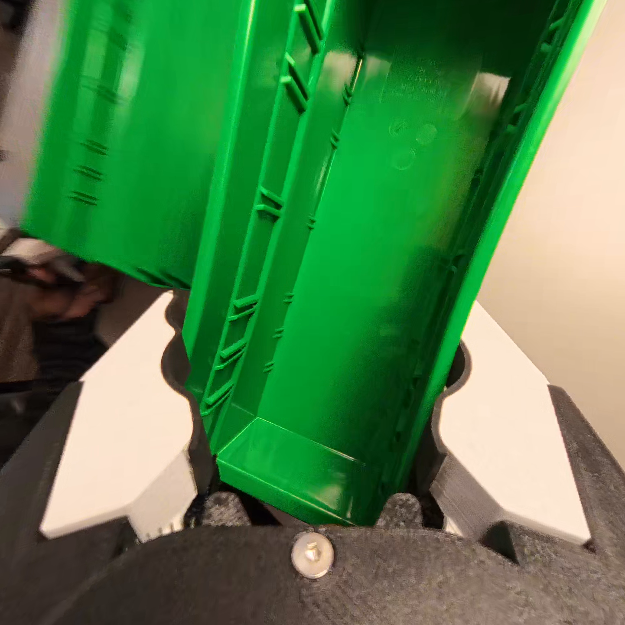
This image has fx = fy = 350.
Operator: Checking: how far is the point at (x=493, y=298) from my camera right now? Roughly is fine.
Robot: 27 cm
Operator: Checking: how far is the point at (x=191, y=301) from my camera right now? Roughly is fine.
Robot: 13 cm
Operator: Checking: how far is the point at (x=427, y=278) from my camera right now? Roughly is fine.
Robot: 19 cm
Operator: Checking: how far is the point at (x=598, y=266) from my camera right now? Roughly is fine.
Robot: 24 cm
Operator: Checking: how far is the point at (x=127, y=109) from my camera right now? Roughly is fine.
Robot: 23 cm
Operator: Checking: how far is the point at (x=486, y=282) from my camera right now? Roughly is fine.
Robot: 27 cm
